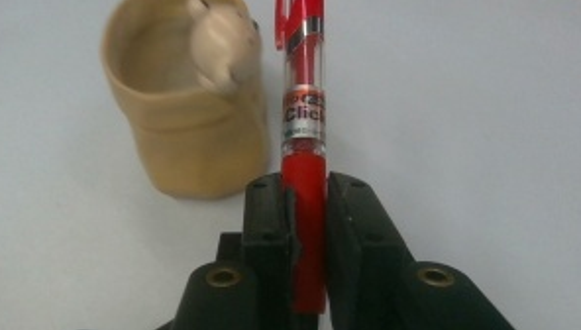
camera to the point at (77, 99) distance pls
Report lengths in cm. Digits only.
=> 27.0
Who's closer to the camera, the point at (422, 10) or the point at (14, 158)?
=> point at (14, 158)
Pick the nearer of the point at (448, 281) and the point at (214, 103).
=> point at (448, 281)
Please tell me whether the point at (295, 81) or the point at (566, 120) is farther from the camera.
=> point at (566, 120)
Measure the point at (448, 281) to the point at (566, 120), straight line. Report lengths in cm. Digits only.
=> 23.7
If I drew a straight line from the point at (422, 10) to the point at (14, 158), how long would it be? Report lengths in cm. Digits only.
=> 28.7
